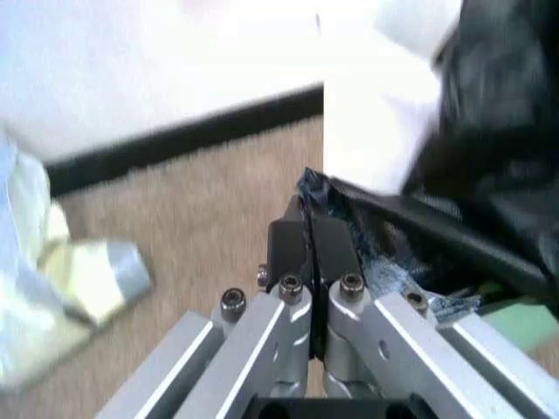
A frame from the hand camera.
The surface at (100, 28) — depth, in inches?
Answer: 14.8 inches.
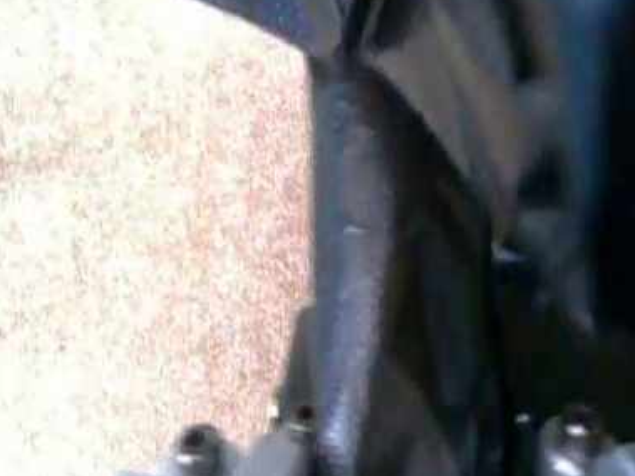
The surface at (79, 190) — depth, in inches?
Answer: 13.5 inches.
